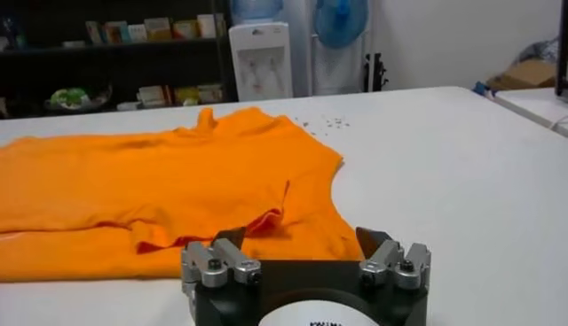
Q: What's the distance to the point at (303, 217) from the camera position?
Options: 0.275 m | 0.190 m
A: 0.275 m
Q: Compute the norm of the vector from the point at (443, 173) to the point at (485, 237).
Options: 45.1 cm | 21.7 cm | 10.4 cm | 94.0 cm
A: 10.4 cm
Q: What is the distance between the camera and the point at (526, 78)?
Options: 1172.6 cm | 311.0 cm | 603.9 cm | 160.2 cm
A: 160.2 cm
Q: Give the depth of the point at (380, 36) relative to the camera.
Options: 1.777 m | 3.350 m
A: 1.777 m
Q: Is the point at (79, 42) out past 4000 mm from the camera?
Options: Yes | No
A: No
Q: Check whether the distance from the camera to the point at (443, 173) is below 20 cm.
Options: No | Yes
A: No
